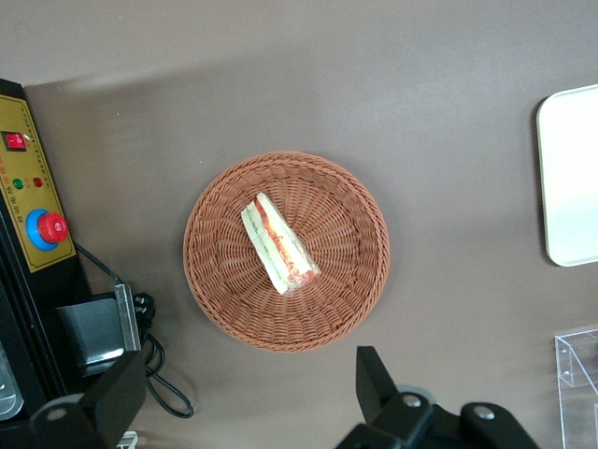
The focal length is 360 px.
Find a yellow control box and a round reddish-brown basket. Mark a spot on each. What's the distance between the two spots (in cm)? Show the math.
Yellow control box: pixel (35, 212), depth ≈ 48.2 cm
Round reddish-brown basket: pixel (223, 289), depth ≈ 56.2 cm
Offset in the image plane ≈ 26.3 cm
Depth offset = 56.2 - 48.2 = 8.0 cm
Distance = √(offset in the image plane² + depth offset²) = √(26.3² + 8.0²) = 27.5 cm
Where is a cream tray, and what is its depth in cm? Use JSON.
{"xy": [572, 178], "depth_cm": 54.4}
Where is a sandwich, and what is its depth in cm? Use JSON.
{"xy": [278, 246], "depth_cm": 46.5}
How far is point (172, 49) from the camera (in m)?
0.515
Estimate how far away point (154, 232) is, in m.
0.563
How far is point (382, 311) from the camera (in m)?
0.586
